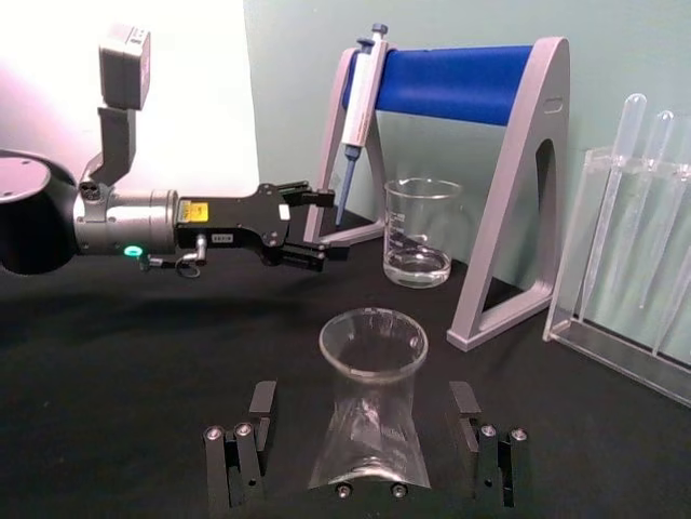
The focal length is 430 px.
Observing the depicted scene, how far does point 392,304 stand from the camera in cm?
48.7

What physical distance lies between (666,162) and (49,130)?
1.042 meters

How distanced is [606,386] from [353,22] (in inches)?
24.13

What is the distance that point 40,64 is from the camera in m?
0.830

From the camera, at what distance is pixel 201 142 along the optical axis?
1031mm

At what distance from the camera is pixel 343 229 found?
0.706 m

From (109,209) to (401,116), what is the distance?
44.0 centimetres

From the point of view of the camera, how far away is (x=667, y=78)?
1.163 ft

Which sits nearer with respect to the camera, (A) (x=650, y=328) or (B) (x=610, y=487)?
(B) (x=610, y=487)

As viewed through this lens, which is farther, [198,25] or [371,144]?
[198,25]

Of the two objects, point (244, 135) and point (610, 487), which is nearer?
point (610, 487)

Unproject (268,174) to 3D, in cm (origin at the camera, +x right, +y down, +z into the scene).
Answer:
(-18.9, -21.6, 107.9)

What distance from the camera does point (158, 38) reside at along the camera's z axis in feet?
2.977

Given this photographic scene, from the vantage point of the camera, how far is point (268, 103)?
0.980 m

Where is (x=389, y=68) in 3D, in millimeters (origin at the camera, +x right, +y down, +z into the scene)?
(54, -220, 489)

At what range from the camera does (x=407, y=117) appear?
2.047 feet

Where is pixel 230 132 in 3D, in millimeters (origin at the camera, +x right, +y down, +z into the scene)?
(-280, -317, 1057)

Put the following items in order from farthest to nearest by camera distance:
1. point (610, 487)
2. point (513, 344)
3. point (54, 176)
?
1. point (513, 344)
2. point (54, 176)
3. point (610, 487)

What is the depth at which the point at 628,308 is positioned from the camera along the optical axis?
42.0cm

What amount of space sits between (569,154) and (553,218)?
72 millimetres

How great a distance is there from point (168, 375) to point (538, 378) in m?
0.324

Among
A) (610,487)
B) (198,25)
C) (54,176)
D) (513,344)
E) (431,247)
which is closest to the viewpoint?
(610,487)

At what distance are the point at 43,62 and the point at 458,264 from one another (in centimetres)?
88.1
